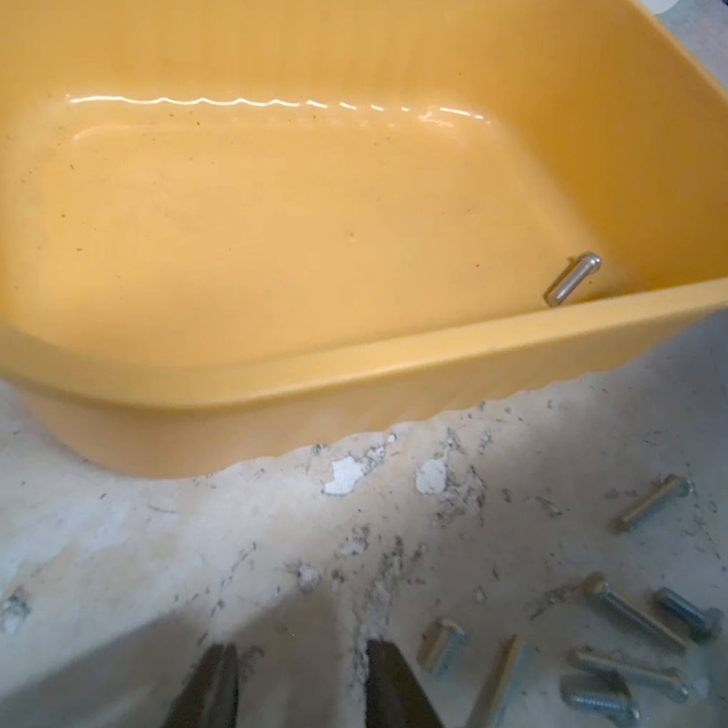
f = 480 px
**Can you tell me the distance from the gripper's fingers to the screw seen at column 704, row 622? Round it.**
Roughly 0.13 m.

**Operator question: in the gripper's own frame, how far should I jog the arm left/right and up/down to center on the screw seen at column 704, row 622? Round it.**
0.12 m right, then 0.03 m down.

